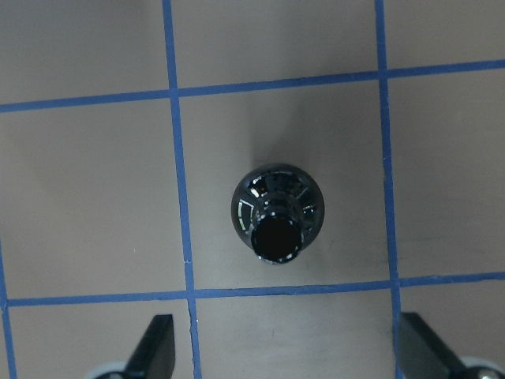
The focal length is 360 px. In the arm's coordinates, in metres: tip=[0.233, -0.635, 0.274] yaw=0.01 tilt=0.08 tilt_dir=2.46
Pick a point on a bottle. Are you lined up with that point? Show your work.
Bottle: pixel (276, 224)
Spot straight below the gripper: (279, 226)
Gap right in the picture ≈ -0.003 m
Gap up in the picture ≈ 0.040 m
Picture right, in the arm's axes = (cos(yaw), sin(yaw)) = (cos(0.01), sin(0.01)) = (1.000, 0.010)
Picture up, in the arm's axes = (-sin(yaw), cos(yaw)) = (-0.010, 1.000)
Move = gap right × picture right + gap up × picture up = -0.003 × (1.000, 0.010) + 0.040 × (-0.010, 1.000) = (-0.003, 0.040) m
Target = tip + move = (0.233, -0.635) + (-0.003, 0.040) = (0.230, -0.595) m
Length of the move = √((-0.003)² + 0.040²) = 0.040 m
Lined up (within 0.02 m)? 0.040 ≥ 0.02, so no
